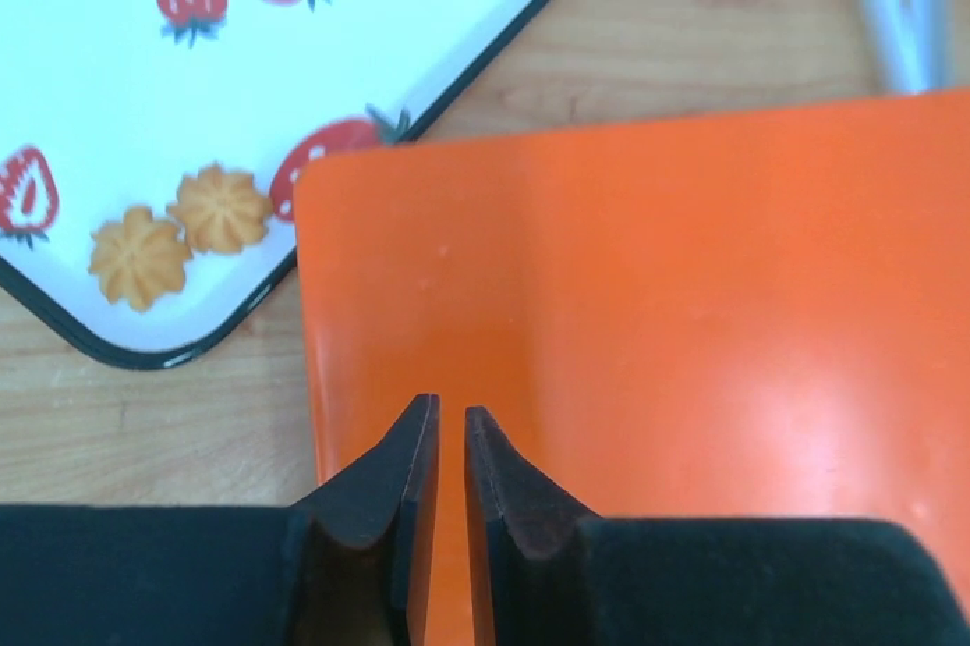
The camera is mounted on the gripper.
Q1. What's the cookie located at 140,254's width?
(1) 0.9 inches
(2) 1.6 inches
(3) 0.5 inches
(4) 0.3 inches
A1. 2

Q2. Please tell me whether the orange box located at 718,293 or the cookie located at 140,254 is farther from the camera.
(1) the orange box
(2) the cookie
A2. 2

